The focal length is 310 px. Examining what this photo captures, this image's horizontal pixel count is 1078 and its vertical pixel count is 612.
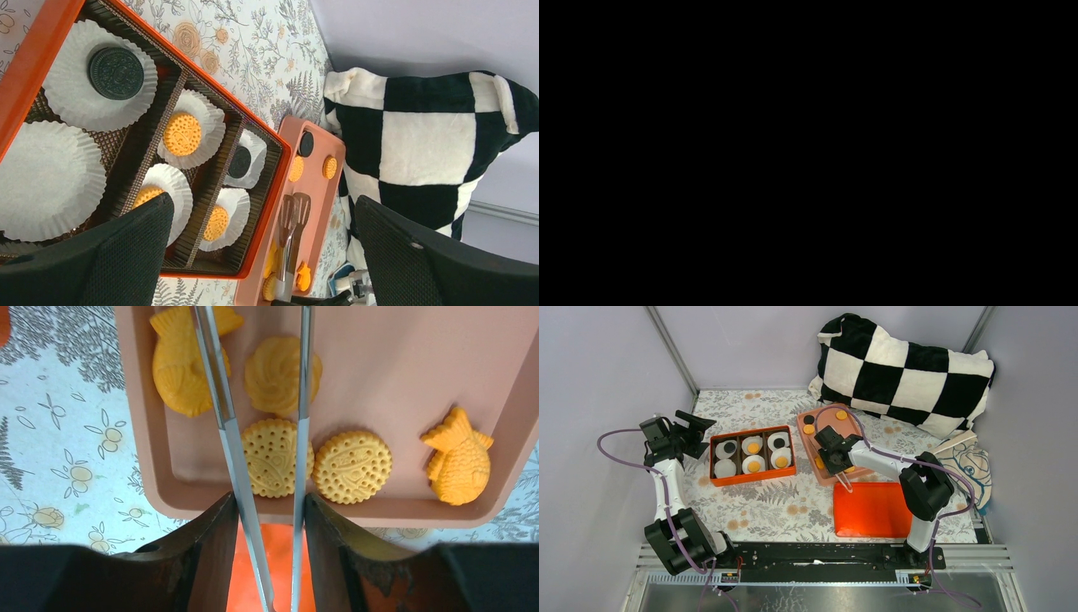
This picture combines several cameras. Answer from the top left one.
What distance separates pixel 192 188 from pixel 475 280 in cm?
33.8

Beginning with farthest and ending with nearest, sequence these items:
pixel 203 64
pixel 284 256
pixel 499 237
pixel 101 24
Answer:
pixel 499 237, pixel 284 256, pixel 203 64, pixel 101 24

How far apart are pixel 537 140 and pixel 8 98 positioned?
2.746 feet

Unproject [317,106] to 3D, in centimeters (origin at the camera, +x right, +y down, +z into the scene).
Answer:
(9.6, -9.4, 63.0)

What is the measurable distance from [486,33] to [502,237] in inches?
27.23

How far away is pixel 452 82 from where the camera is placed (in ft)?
1.81

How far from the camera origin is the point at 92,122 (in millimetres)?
266

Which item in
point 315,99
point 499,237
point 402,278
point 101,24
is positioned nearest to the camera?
point 402,278

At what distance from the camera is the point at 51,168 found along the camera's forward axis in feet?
0.82

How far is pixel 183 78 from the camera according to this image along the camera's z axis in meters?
0.30

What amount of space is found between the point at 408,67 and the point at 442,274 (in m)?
0.62

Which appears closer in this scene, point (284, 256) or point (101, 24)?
point (101, 24)

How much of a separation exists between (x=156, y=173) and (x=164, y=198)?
20.5 cm

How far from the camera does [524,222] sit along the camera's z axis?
34.92 inches

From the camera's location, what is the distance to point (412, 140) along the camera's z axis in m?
0.58

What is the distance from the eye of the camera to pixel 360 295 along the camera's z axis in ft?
1.44

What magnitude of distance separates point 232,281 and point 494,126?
51.2 cm

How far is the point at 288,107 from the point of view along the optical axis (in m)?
0.54

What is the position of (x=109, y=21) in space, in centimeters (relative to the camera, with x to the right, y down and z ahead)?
(-12.8, -10.5, 24.9)

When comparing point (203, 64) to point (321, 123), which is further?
point (321, 123)

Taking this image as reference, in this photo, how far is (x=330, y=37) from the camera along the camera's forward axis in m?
0.62

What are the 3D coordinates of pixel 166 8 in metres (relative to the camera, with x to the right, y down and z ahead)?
(-0.107, -0.150, 0.323)
